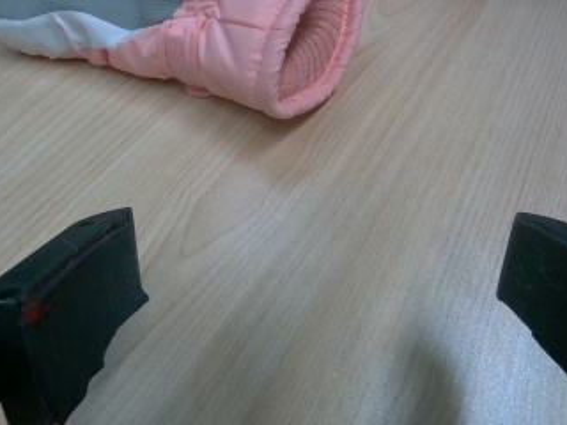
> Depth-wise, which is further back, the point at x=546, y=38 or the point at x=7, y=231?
The point at x=546, y=38
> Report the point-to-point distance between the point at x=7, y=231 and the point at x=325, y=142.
13.0 cm
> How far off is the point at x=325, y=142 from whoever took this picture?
16.4 cm
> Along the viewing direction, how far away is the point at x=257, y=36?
13.9 cm
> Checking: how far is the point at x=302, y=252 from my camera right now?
13.5 cm
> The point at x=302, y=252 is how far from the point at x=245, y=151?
5.4 cm
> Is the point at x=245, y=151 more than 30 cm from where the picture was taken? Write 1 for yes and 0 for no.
0
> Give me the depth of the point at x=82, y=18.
17.9 cm
